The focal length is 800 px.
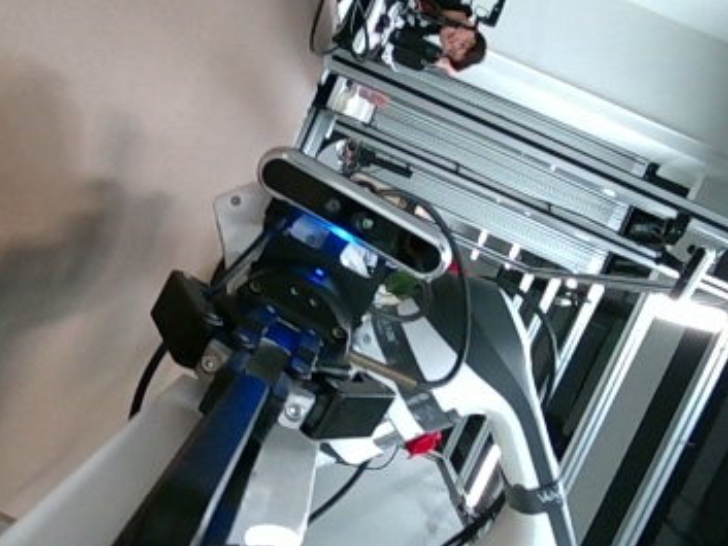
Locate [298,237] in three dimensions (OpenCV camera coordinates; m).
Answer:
(-0.033, -0.017, 0.394)

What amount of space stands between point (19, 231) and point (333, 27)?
98.8 cm

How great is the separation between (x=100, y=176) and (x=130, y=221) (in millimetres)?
126

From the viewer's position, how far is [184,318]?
373 millimetres

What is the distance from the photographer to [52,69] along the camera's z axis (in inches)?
15.80

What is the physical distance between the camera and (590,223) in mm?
2071

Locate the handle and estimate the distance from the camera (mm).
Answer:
(221,458), 228 mm

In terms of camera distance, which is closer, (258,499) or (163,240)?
(258,499)

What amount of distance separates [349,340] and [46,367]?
32.0cm

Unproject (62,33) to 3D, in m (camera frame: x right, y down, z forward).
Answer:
(-0.154, -0.123, 0.398)

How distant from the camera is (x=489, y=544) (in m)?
0.65

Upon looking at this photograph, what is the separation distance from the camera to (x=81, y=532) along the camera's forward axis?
0.666 ft

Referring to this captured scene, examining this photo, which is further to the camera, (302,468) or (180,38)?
(180,38)

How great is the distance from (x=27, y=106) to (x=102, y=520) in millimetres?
254

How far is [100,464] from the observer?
0.23m

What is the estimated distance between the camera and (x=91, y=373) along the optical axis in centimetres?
74.6

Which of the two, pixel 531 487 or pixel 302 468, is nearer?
pixel 302 468

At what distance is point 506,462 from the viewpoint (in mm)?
632
